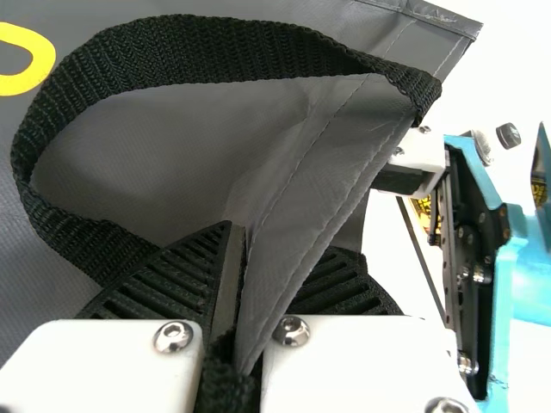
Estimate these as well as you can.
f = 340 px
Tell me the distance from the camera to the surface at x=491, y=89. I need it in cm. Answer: 71.0 centimetres.
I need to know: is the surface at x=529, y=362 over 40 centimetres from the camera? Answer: Yes.
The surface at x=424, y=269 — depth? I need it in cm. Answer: 55.1 centimetres.
